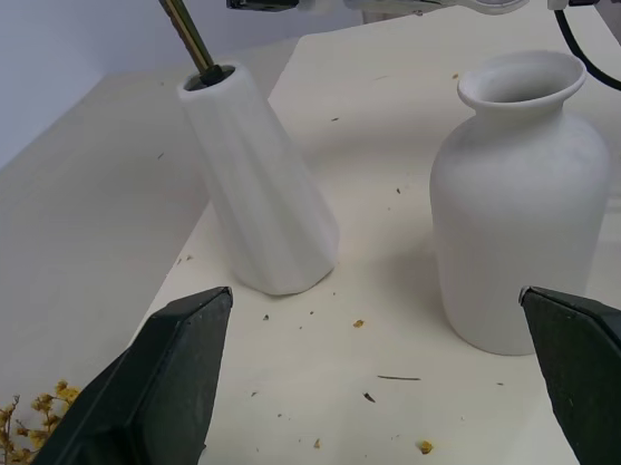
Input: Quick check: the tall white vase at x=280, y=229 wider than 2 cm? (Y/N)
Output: Y
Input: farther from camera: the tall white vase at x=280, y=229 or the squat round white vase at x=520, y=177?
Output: The tall white vase
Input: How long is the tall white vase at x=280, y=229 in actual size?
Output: 14 cm
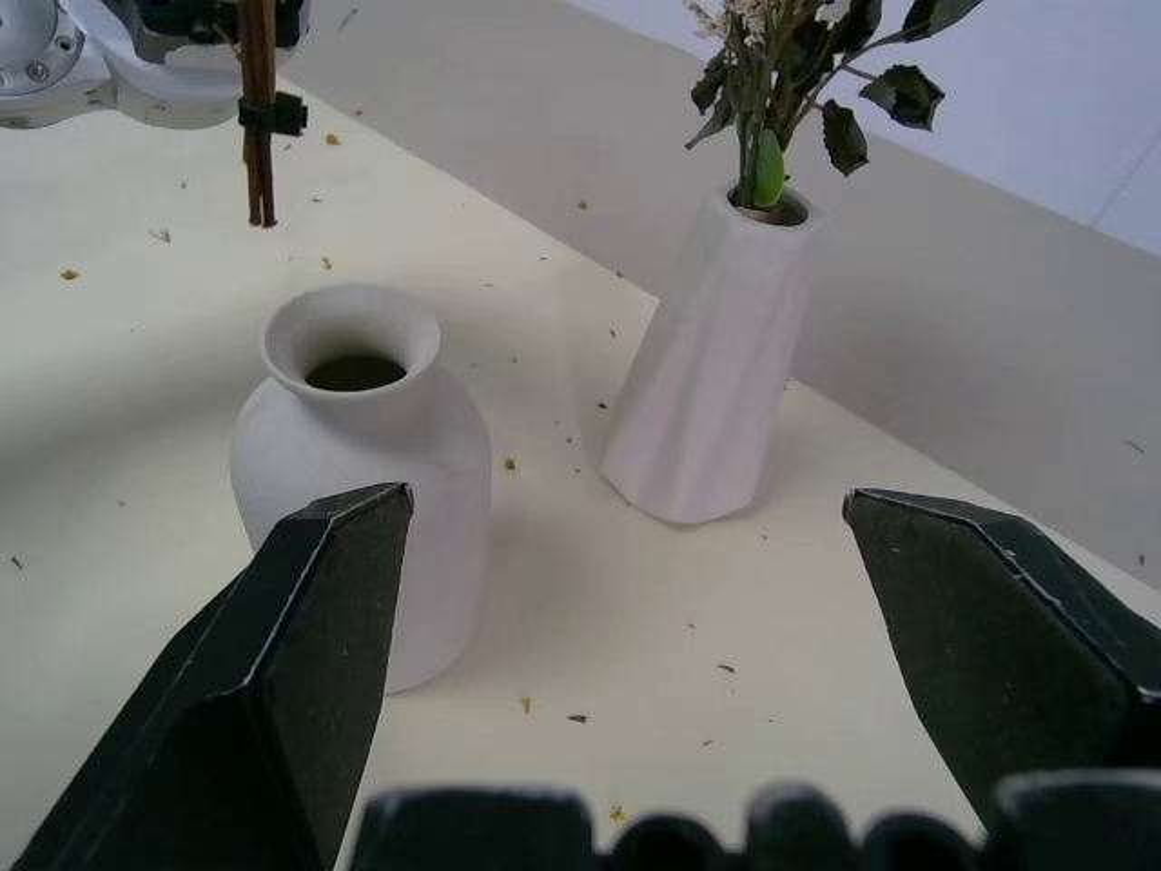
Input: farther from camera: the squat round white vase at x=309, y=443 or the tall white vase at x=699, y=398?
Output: The tall white vase
